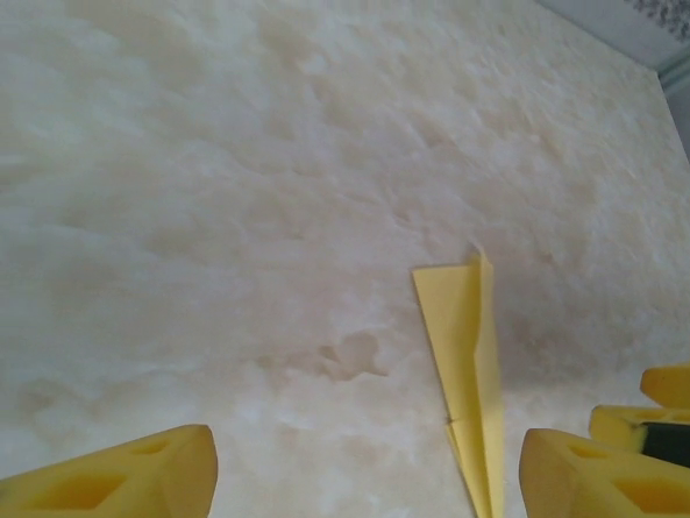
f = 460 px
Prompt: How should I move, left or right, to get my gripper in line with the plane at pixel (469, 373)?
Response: Horizontally, the plane at pixel (469, 373) is offset from the gripper to the right.

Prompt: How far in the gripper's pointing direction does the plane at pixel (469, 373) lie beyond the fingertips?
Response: The axial distance from the jaws to the plane at pixel (469, 373) is 17.9 cm.

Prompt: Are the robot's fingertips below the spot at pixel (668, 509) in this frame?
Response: No.

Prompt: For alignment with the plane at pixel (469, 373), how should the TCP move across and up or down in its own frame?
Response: Aligning the claw with the plane at pixel (469, 373) in the gripper's own frame takes 6.7 cm right and 11.5 cm down.

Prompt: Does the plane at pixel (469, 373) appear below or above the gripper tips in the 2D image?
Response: In the 2D image, the plane at pixel (469, 373) is above the gripper tips.

